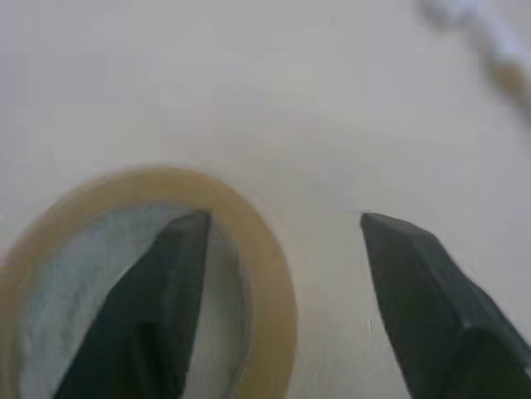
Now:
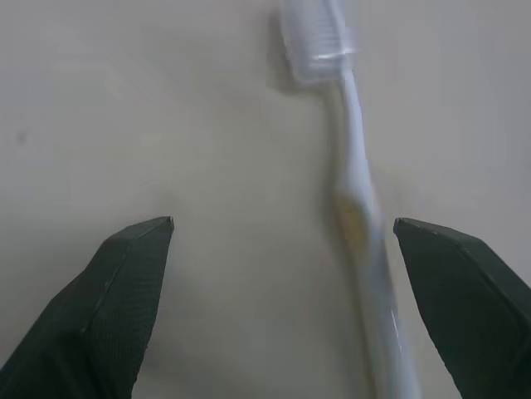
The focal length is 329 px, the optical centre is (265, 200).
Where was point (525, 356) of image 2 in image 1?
on the gripper
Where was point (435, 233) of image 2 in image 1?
on the gripper
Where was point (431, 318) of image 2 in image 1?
on the gripper
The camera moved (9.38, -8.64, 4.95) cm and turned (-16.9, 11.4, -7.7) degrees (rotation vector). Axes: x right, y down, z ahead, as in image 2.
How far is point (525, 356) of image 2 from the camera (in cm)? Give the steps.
In image 1: it moves with the camera, so can't triangulate
Depth by eye: about 5.4 cm
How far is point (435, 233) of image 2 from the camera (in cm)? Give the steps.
In image 1: it moves with the camera, so can't triangulate
Depth by eye: about 8.0 cm
